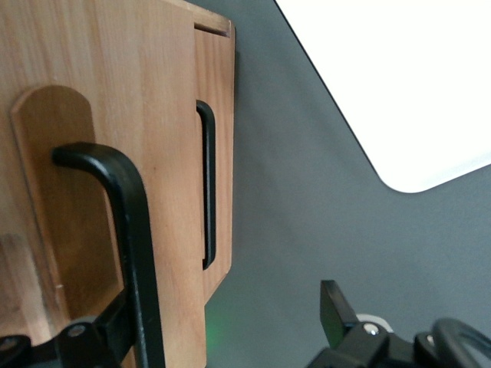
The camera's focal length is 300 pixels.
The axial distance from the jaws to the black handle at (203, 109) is 10.3 cm.
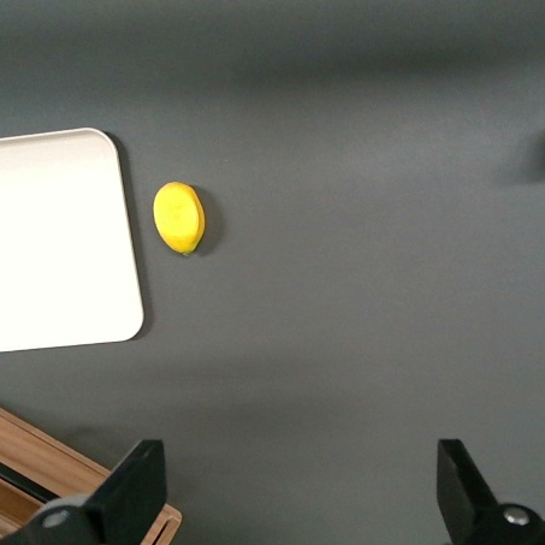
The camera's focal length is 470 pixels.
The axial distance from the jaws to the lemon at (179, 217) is 40.2 cm.
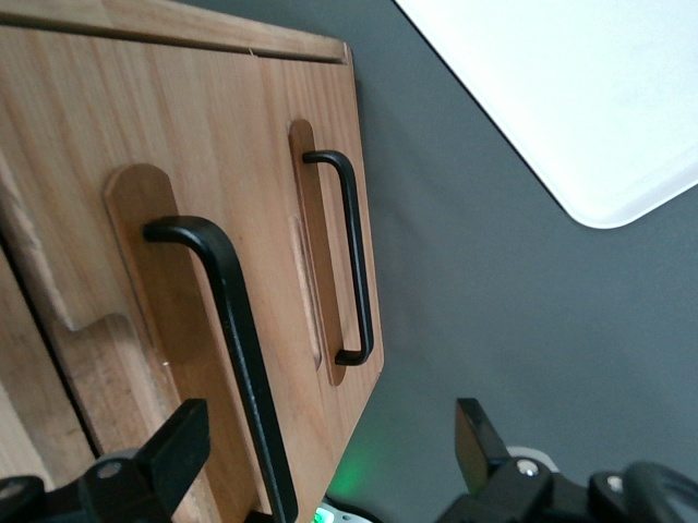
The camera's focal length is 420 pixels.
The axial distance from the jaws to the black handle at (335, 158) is 13.6 cm.
